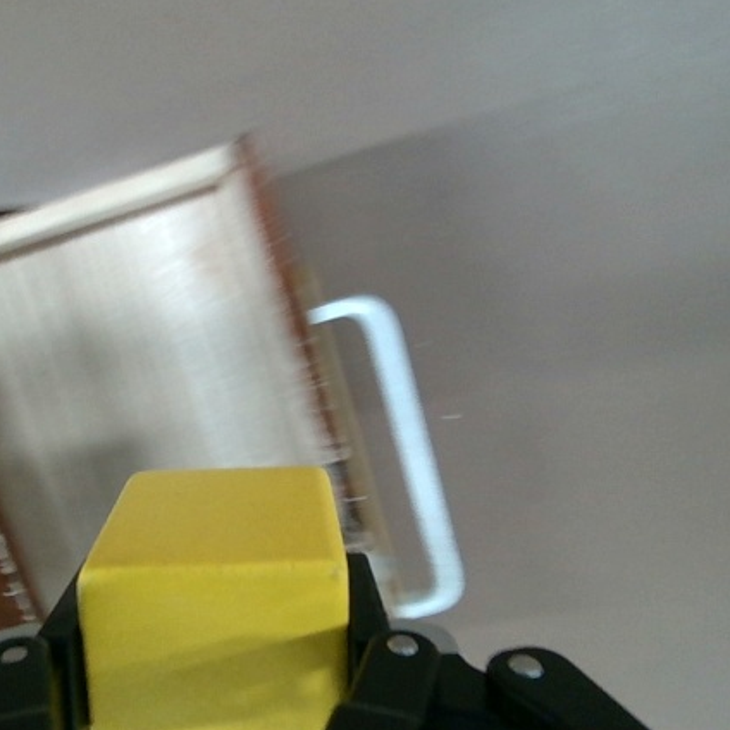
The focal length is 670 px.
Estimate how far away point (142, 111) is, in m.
0.438
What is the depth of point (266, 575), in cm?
12.1
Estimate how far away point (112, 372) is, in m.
0.343
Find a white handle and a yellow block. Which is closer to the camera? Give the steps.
White handle: pixel (450, 574), depth ~ 33.2 cm
Yellow block: pixel (214, 586), depth ~ 12.1 cm
Comparison: 12.1 < 33.2
Closer to the camera: yellow block
